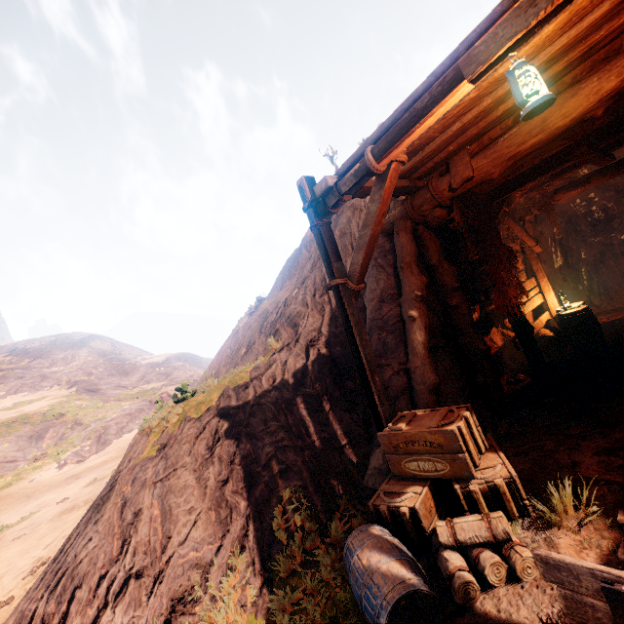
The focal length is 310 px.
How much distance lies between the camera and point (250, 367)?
7199 millimetres

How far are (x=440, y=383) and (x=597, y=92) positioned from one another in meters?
4.09

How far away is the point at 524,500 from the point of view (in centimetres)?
334

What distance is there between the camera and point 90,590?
13.3 feet

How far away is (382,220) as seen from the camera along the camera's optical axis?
4004 millimetres

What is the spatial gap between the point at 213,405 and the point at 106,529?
94.0 inches

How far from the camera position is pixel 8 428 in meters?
30.3

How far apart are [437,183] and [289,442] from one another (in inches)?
202

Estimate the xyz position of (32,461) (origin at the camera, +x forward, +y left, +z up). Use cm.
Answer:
(2592, 2321, -1243)

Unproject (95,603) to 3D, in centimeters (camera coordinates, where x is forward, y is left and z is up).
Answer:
(393, 273, -367)

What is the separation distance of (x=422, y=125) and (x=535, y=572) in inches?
168

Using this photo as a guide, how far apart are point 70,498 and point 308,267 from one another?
1638cm

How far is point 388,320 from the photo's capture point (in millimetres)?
5754

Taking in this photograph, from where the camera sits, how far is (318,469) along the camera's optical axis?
514cm

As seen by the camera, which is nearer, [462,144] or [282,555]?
[282,555]

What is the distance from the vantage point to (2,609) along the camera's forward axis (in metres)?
6.76

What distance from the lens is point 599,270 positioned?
15.0 metres

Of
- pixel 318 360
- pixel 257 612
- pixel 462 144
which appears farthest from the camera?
pixel 318 360

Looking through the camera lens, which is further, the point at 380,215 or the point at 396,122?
the point at 380,215

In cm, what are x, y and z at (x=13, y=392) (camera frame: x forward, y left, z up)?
(4691, 4493, -1209)

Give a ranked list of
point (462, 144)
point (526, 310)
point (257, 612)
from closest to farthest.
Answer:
1. point (257, 612)
2. point (462, 144)
3. point (526, 310)

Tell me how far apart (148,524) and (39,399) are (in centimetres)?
5337
